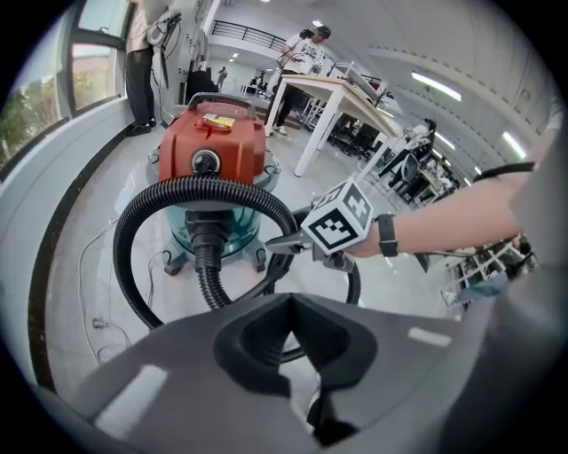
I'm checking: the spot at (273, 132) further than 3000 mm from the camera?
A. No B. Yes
A. No
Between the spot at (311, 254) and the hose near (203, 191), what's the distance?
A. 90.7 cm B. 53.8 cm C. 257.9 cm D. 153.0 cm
B. 53.8 cm
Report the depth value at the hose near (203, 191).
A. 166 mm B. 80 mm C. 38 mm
A. 166 mm
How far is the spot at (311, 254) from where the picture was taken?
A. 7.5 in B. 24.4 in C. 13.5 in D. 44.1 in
B. 24.4 in
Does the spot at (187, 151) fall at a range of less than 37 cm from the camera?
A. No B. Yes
B. Yes
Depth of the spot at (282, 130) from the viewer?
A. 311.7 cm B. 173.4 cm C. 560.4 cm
B. 173.4 cm
